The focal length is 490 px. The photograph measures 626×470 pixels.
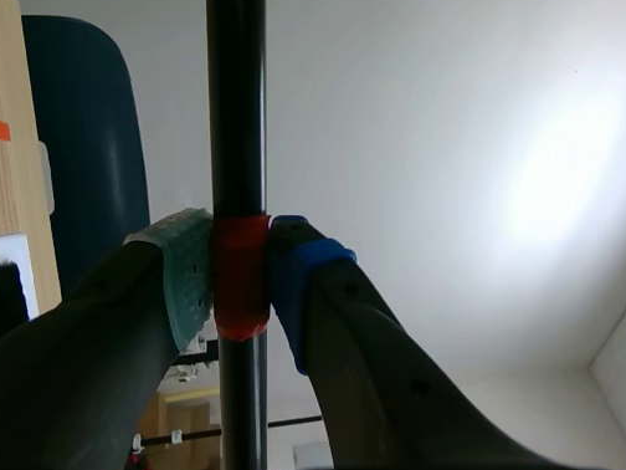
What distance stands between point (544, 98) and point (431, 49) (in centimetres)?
41.2

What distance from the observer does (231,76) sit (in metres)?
0.104

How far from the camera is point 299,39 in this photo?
119.2cm

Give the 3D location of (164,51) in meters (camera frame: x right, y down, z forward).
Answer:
(-0.364, -0.450, 1.155)

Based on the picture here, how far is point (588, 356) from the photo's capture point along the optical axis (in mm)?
2423

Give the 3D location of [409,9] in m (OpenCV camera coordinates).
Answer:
(0.238, -0.560, 1.194)

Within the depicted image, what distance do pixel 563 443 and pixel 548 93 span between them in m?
1.733

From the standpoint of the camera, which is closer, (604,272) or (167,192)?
(167,192)

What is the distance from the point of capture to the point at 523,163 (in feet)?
5.171

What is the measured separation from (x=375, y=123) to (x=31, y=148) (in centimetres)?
100.1

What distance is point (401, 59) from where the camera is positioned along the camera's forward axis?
4.177 feet

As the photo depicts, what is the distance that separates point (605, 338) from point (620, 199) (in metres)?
0.889

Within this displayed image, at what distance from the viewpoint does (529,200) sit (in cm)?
169.0

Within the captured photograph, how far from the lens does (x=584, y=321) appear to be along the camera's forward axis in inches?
87.52

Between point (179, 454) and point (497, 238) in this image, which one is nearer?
point (497, 238)

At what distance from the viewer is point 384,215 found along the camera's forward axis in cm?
161.2

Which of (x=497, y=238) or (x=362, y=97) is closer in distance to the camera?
(x=362, y=97)
